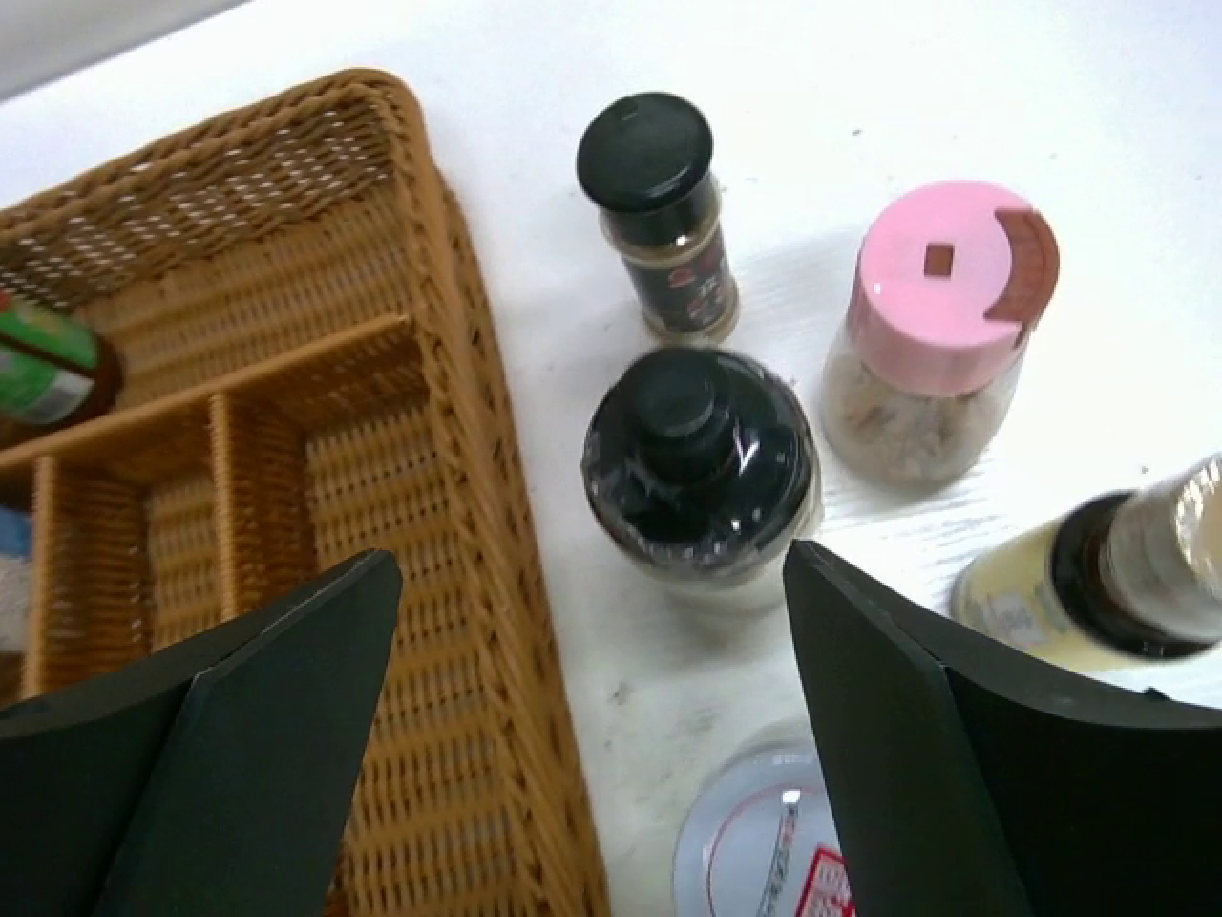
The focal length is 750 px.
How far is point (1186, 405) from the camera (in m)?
0.261
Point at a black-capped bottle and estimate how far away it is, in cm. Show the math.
Location: (697, 469)
Endpoints: (617, 544), (789, 386)
Span in the image = sqrt((789 - 617)**2 + (544 - 386)**2) = 234 px
True span ~ 5.7 cm
Depth = focal length * true span / span in the image = 750 * 5.7 / 234 = 18.3 cm
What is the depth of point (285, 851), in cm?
9.9
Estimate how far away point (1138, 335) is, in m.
0.272
